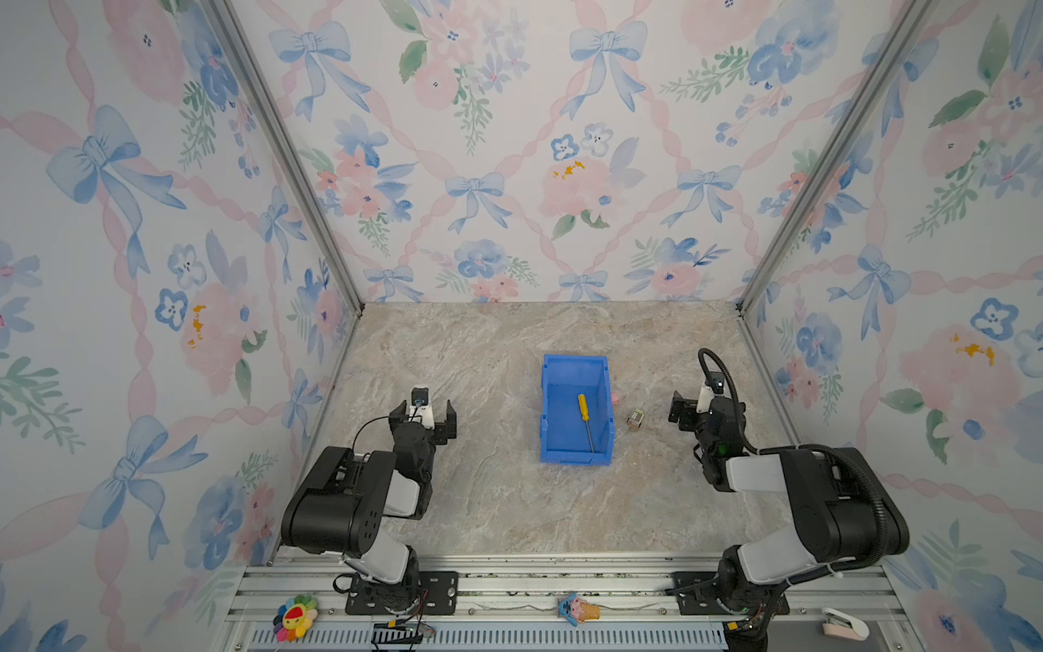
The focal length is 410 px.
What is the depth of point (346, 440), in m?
0.954
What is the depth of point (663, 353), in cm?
111.3
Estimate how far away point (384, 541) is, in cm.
58.5
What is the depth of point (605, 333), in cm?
115.8
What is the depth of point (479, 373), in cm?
107.3
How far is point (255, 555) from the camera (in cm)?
80.8
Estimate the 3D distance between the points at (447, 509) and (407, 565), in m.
0.203
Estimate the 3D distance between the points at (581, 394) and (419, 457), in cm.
43.7
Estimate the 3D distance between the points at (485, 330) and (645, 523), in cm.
64.3
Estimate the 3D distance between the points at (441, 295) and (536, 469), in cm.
61.1
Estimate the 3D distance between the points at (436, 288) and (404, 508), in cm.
72.2
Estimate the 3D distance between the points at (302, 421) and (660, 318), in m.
0.997
